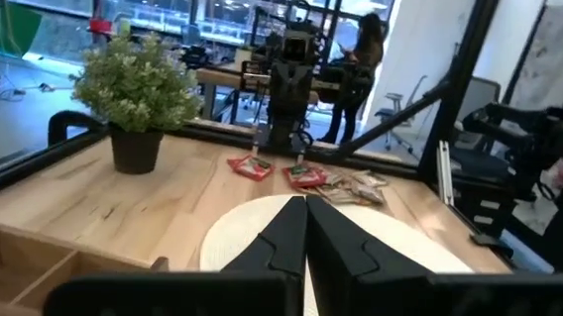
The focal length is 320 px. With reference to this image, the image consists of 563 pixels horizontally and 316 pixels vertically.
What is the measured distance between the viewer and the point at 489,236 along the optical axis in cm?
58.8

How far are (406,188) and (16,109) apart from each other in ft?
11.769

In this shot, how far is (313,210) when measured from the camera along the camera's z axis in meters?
0.092

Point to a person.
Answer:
[364,48]

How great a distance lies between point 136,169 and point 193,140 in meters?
0.237

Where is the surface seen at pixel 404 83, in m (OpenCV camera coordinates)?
(1.570, -0.946, 4.086)

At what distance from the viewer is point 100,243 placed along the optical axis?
0.356 metres

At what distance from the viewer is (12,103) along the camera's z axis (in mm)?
3074

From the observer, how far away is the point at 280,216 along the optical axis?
0.283 ft

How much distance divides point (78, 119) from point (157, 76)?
0.878 feet

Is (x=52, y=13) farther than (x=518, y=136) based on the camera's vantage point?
Yes

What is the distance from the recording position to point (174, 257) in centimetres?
36.2

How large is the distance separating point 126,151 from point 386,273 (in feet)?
1.768

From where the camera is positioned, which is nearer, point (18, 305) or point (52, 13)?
point (18, 305)

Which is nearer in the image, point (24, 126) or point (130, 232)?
point (130, 232)

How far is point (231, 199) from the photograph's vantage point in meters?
0.523

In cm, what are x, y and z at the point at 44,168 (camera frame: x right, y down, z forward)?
(-36.6, 1.7, 48.7)

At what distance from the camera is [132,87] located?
0.453m
